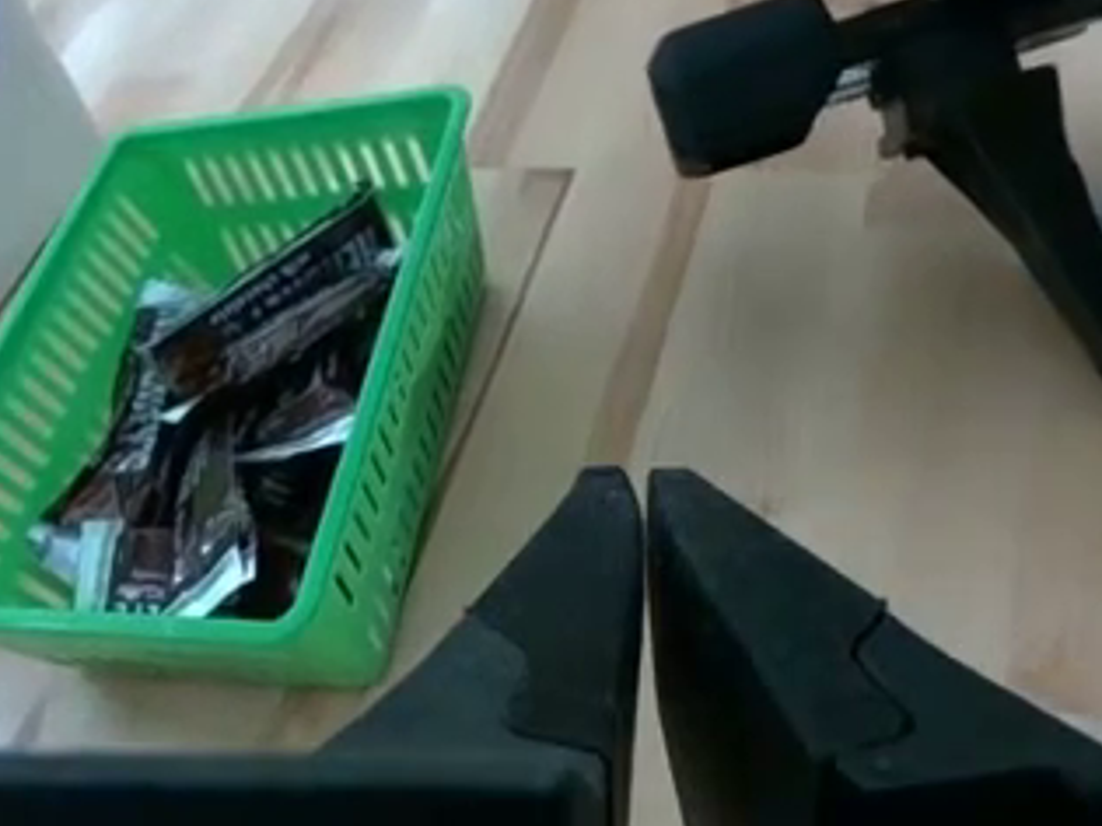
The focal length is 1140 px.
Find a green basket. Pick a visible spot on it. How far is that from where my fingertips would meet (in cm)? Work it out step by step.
Where the fingertips would meet: at (643, 516), depth ≈ 11.0 cm
Green basket: at (215, 187), depth ≈ 32.8 cm
Forward = object depth - fingertip depth = 32.8 - 11.0 = 21.8 cm
Right of the fingertips ≈ -10.4 cm
Down from the fingertips ≈ -5.7 cm
Distance = sqrt(forward^2 + right^2 + down^2) = sqrt(21.8^2 + (-10.4)^2 + (-5.7)^2) = 24.8 cm
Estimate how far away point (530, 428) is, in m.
0.287
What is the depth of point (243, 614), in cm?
24.3
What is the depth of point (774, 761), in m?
0.065
